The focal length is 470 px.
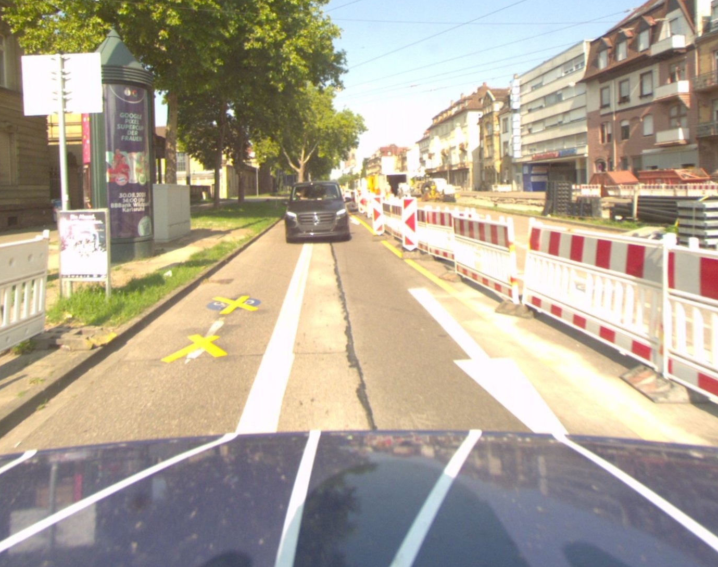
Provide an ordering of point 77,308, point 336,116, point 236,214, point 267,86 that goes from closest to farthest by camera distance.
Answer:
point 77,308, point 267,86, point 236,214, point 336,116

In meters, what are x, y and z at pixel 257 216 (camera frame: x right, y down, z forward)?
(-6.20, -3.67, 25.42)

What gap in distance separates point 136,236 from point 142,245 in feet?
0.88

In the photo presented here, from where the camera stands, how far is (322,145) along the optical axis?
239 ft

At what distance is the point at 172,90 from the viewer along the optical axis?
56.4 feet

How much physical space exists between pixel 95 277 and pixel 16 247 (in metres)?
9.45

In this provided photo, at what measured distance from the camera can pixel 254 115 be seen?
35.5 m

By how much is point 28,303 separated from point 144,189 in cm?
668

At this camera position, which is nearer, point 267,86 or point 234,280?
point 234,280

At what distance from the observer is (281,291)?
26.5ft

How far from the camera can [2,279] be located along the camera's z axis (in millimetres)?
3759

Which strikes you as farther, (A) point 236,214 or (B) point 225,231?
(A) point 236,214

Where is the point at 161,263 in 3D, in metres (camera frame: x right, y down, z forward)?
(-4.80, -0.43, 10.56)

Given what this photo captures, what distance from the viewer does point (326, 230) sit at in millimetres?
13123

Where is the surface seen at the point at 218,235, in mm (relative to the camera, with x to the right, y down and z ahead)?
(-5349, -1679, 16233)

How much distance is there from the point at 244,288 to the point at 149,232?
3.83 metres

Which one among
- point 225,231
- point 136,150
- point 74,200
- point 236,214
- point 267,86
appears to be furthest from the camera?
point 236,214

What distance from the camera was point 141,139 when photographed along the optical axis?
9876 mm

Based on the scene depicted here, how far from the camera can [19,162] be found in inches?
670

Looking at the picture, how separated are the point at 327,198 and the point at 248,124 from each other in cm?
2337

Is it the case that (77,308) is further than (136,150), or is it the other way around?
(136,150)

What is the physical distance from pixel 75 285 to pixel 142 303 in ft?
3.49

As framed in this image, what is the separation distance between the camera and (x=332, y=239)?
16015 millimetres
